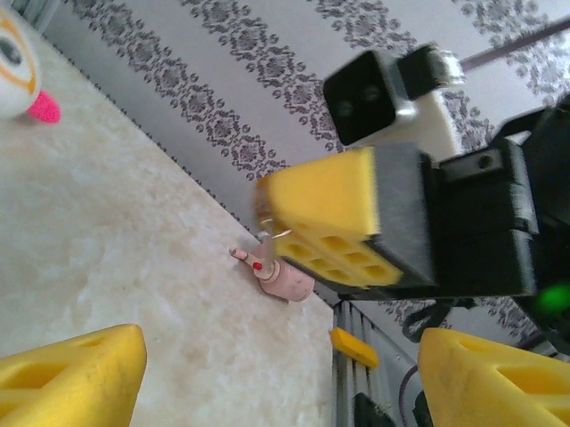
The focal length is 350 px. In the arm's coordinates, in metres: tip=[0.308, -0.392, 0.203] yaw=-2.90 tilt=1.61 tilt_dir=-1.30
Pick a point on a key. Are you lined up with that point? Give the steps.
Key: at (271, 234)
Where the gripper would land if it went straight down: below the picture
Error right in the picture ≈ -0.011 m
Error up in the picture ≈ 0.044 m
Picture right, in the arm's axes = (cos(yaw), sin(yaw)) = (cos(-2.90), sin(-2.90)) = (-0.971, -0.239)
Picture up, in the arm's axes = (-sin(yaw), cos(yaw)) = (0.239, -0.971)
Move = error right * picture right + error up * picture up = -0.011 * (-0.971, -0.239) + 0.044 * (0.239, -0.971) = (0.021, -0.040) m
Goal = tip + move = (0.308, -0.392) + (0.021, -0.040) = (0.329, -0.432) m
Distance to move = sqrt(0.021^2 + (-0.040)^2) = 0.045 m
Lined up (within 0.02 m)? 0.045 >= 0.02, so no
